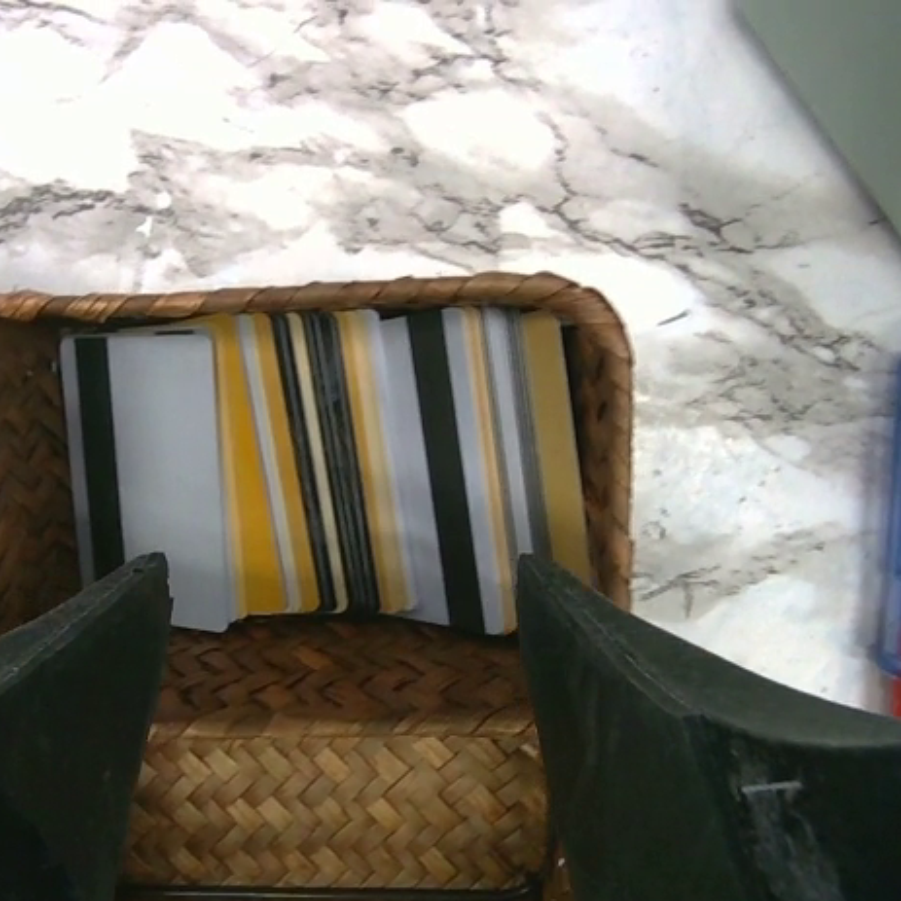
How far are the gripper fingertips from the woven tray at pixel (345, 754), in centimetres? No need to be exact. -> 12 cm
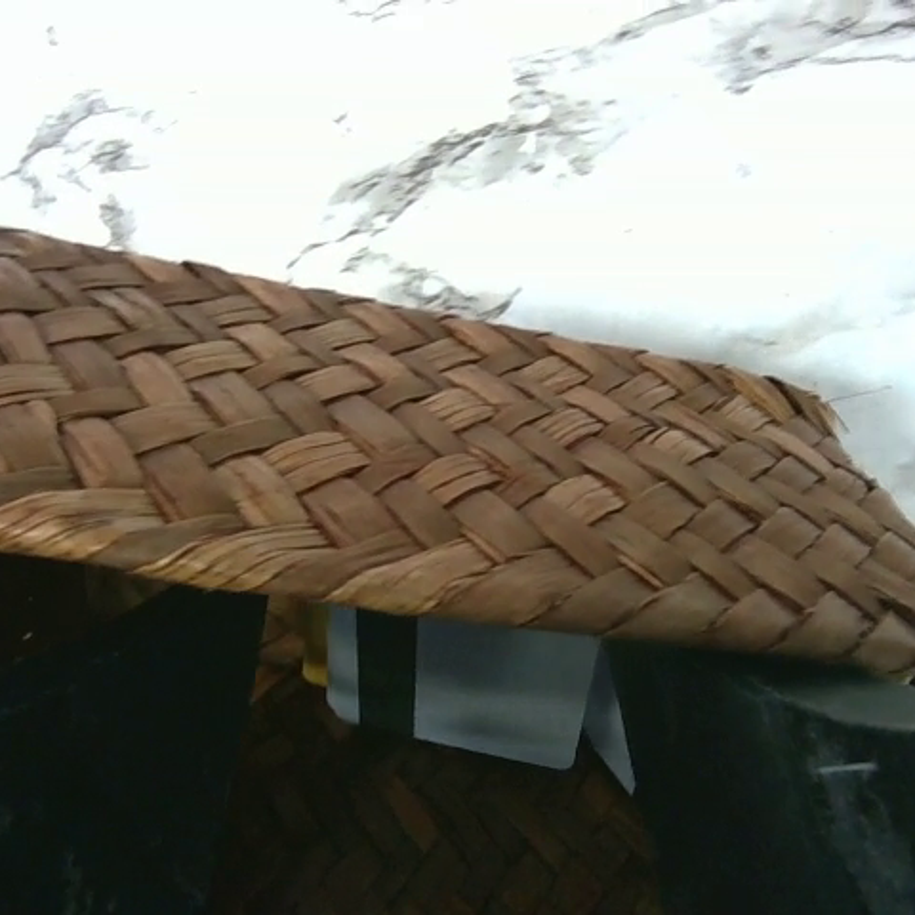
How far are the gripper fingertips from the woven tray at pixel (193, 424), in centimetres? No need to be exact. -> 8 cm
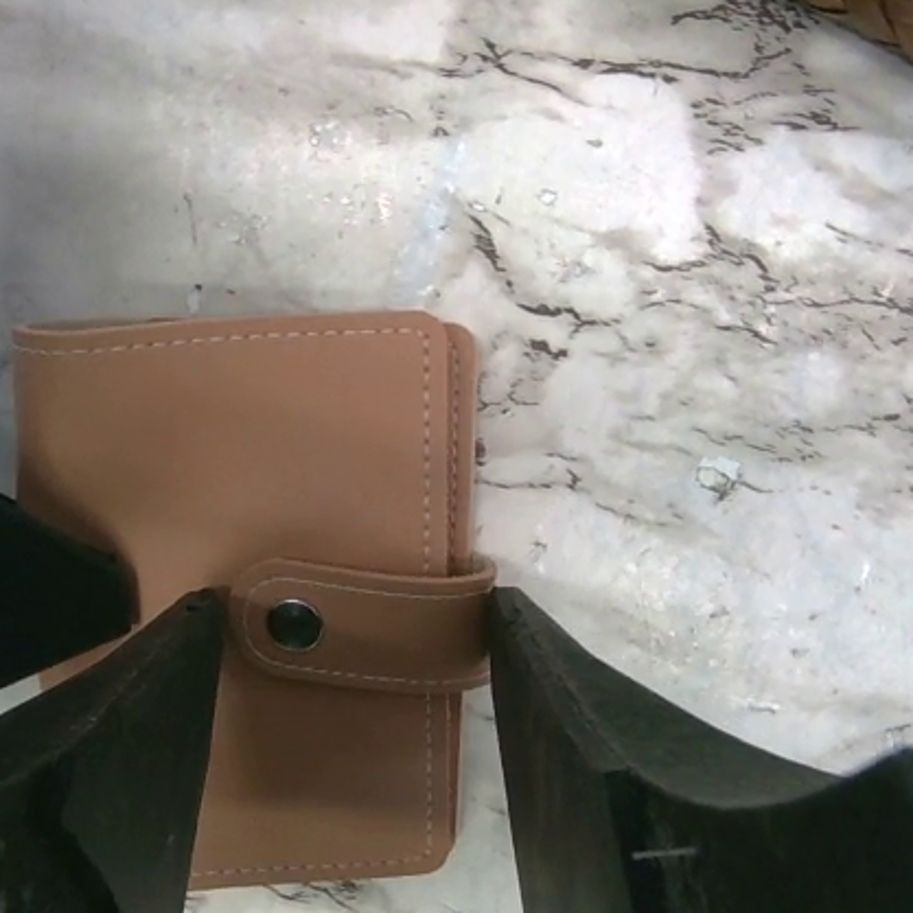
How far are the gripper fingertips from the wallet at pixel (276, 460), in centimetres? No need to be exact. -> 3 cm
